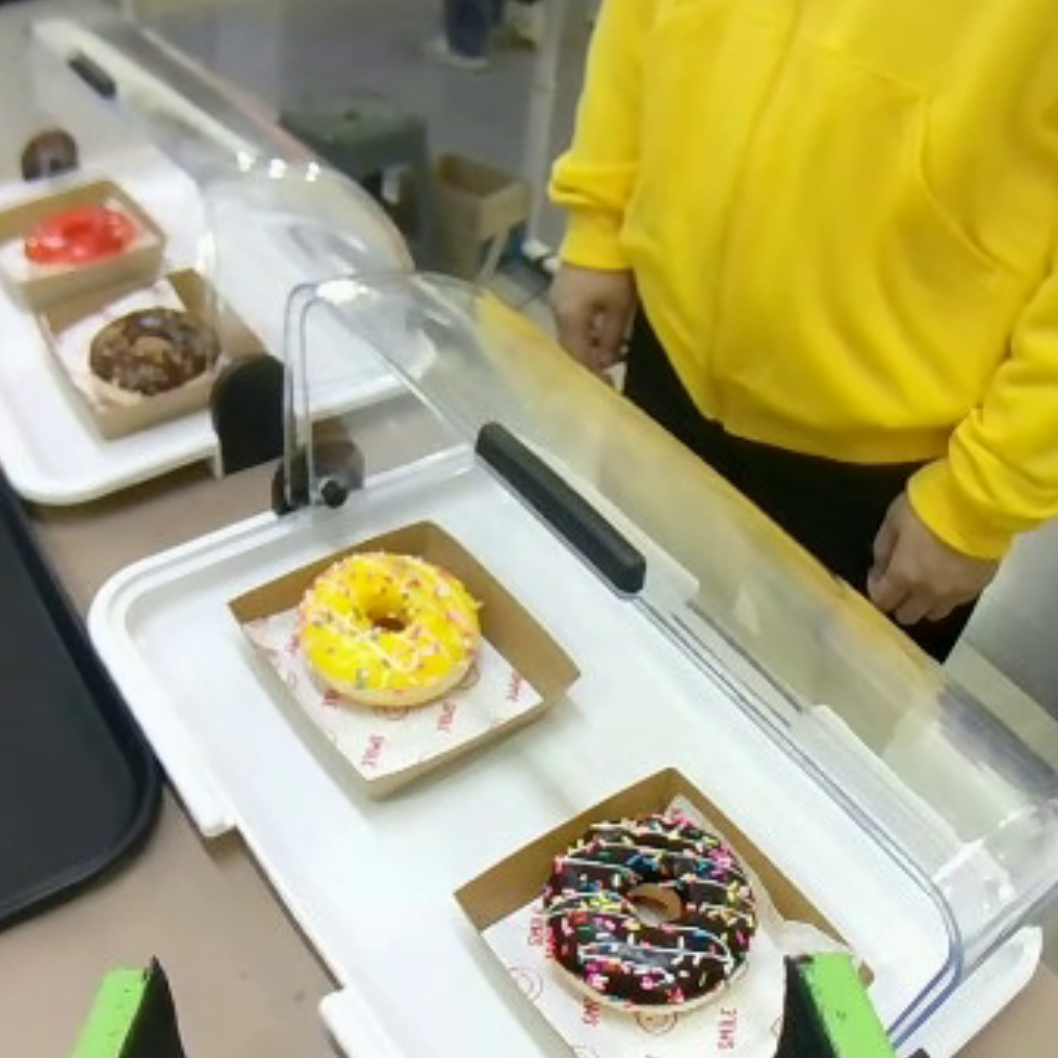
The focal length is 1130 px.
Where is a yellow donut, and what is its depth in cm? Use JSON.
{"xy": [385, 622], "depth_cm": 58.6}
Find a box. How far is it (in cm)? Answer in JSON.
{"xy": [385, 747], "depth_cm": 55.4}
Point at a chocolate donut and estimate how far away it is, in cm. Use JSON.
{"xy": [151, 354], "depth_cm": 73.3}
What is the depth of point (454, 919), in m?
0.50
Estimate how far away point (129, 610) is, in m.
0.58
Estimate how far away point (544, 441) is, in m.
0.45
